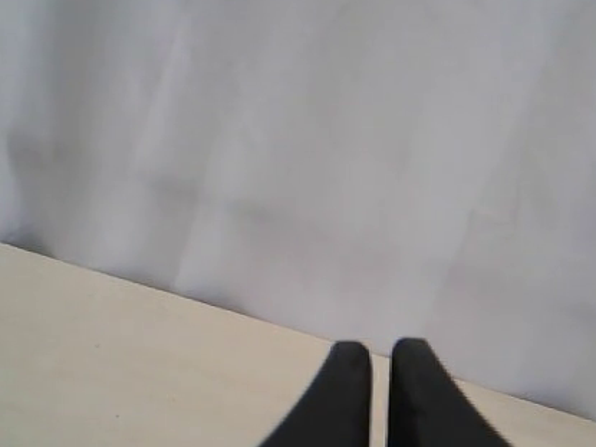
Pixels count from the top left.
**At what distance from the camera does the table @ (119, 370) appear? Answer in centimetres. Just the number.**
59.6

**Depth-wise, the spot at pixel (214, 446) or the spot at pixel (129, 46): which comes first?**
spot at pixel (214, 446)

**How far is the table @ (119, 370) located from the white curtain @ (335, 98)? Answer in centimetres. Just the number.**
30.3

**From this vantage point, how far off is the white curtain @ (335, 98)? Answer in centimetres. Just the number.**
65.8

